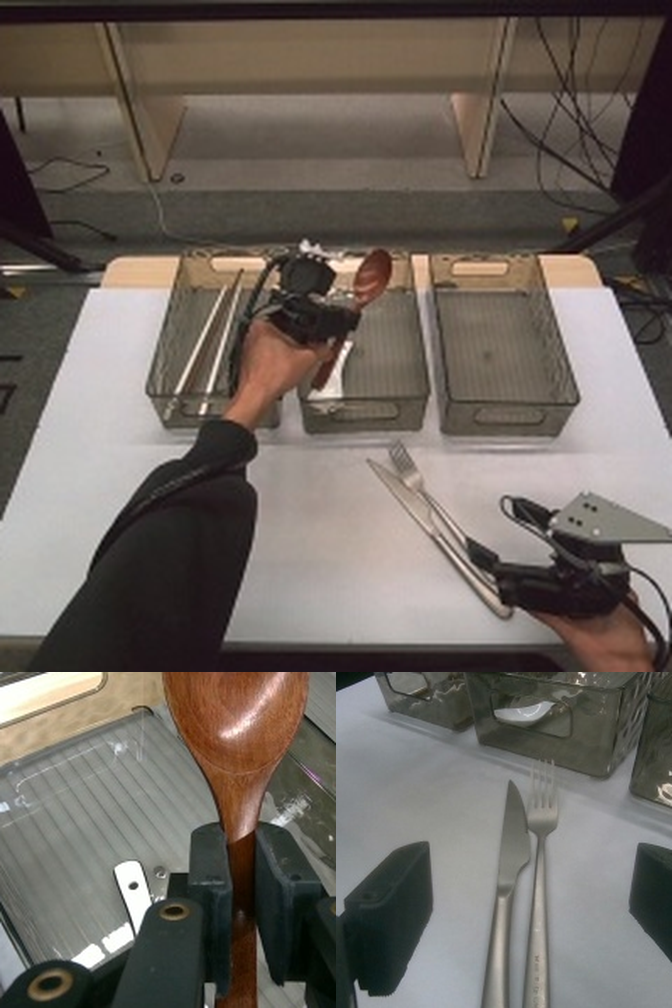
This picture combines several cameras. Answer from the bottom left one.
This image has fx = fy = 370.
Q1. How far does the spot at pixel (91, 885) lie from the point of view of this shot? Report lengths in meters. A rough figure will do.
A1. 0.23 meters.

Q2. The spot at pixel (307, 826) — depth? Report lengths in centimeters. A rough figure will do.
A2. 23 centimeters.

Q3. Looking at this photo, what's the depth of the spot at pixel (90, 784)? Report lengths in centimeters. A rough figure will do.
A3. 26 centimeters.

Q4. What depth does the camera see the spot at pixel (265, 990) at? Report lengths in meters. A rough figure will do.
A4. 0.20 meters.

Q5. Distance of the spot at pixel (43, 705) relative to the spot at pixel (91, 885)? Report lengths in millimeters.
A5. 123 millimeters.

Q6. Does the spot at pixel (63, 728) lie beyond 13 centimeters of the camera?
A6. Yes.

